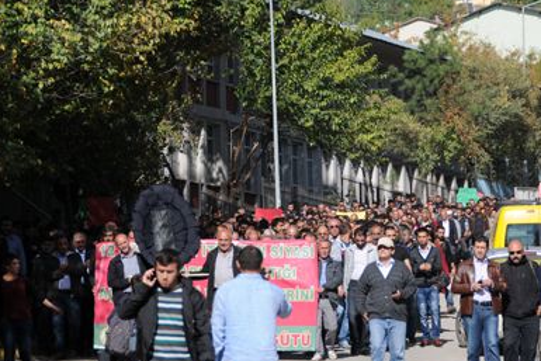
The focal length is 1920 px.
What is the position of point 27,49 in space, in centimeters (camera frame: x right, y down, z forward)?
(-386, -207, 3056)

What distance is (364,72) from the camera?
203 feet

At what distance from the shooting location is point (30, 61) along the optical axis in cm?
3109

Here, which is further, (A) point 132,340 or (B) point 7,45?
(B) point 7,45

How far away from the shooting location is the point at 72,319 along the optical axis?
28.2 metres

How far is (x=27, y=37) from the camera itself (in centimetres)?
3010

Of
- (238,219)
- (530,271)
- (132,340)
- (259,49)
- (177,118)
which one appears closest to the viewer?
(132,340)

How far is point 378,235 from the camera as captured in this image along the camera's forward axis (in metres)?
28.6

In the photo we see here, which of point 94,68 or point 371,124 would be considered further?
point 371,124

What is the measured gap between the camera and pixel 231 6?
45183 mm

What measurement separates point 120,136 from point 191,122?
62.4 ft

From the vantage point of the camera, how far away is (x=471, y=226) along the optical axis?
4217 centimetres

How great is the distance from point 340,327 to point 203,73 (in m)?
19.0

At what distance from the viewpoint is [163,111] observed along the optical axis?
133 ft

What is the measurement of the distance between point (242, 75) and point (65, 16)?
29457 mm

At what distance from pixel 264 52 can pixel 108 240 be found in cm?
3440

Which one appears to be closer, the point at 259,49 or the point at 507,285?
the point at 507,285

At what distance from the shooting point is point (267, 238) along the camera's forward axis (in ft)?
95.0

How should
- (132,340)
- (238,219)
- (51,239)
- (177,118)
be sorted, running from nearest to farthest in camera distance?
(132,340) → (51,239) → (238,219) → (177,118)

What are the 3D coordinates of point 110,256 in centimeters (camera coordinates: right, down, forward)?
(-209, 99, 2513)

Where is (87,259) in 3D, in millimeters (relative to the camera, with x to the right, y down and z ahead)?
(-2652, 1143, 27941)

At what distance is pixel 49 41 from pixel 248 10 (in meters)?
19.8

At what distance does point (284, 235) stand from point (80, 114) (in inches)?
272
